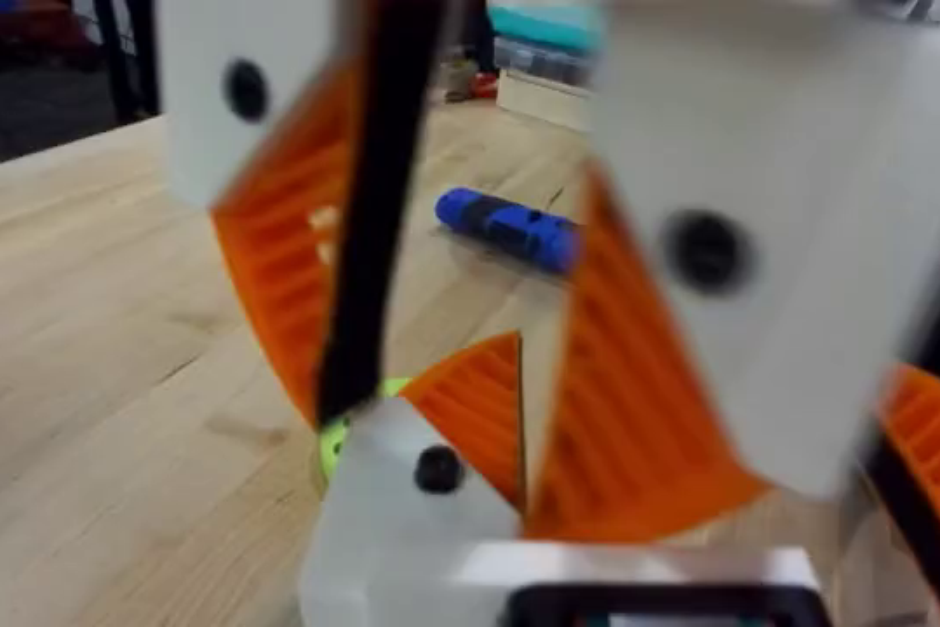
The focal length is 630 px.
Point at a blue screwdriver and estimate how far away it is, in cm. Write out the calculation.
Location: (509, 229)
Endpoints: (498, 251), (513, 203)
Size in pixels = sqrt((513 - 498)^2 + (251 - 203)^2) = 50 px
Actual size ≈ 4.4 cm
Depth = focal length * actual size / size in pixels = 630 * 4.4 / 50 = 55.4 cm
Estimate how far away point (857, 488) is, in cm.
39.3
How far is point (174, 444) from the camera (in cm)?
34.7
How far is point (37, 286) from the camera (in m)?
0.435
